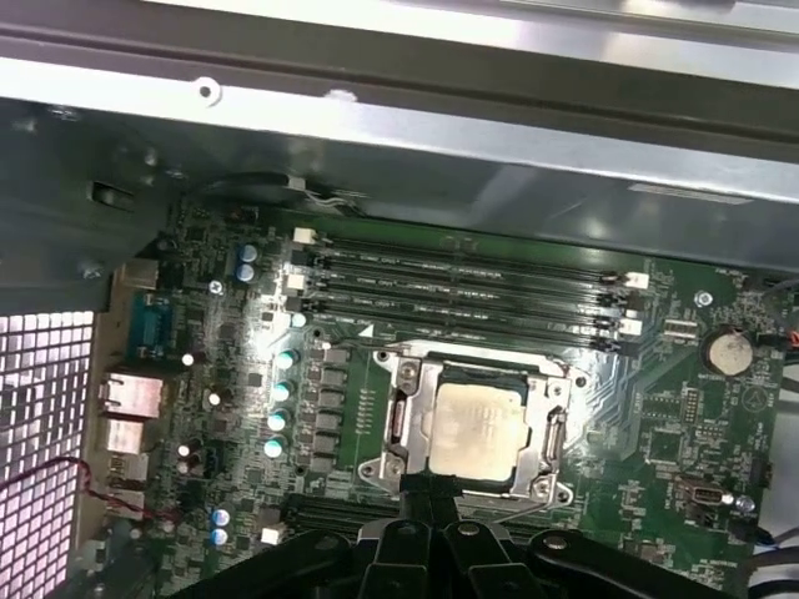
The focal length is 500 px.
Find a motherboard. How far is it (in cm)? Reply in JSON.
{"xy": [589, 387], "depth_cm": 23.7}
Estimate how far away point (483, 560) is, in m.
0.100
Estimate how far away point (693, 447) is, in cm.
23.9
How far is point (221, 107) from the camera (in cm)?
8.5
